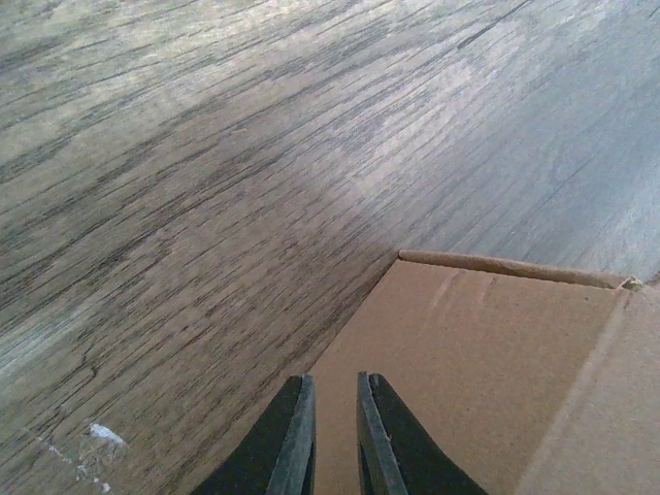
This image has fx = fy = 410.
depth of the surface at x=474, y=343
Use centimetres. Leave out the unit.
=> 11.7
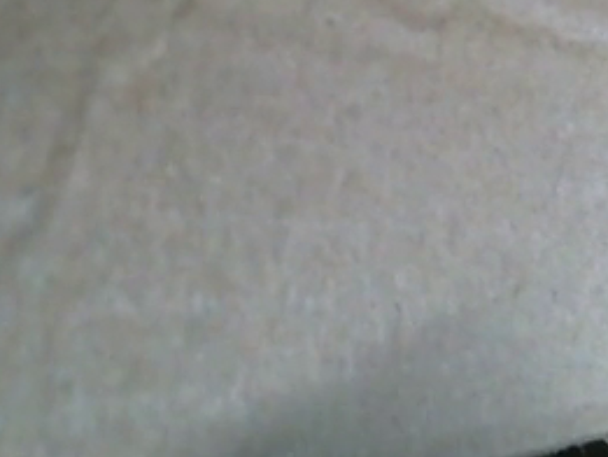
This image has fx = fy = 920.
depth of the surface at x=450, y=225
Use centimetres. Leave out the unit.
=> 6.3
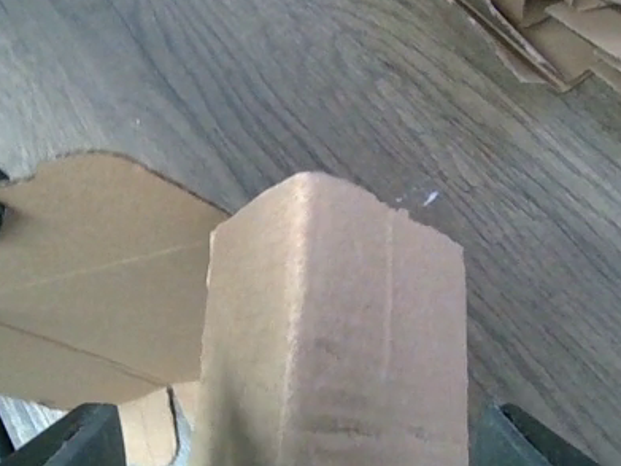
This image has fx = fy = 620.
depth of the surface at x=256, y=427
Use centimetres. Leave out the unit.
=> 9.8
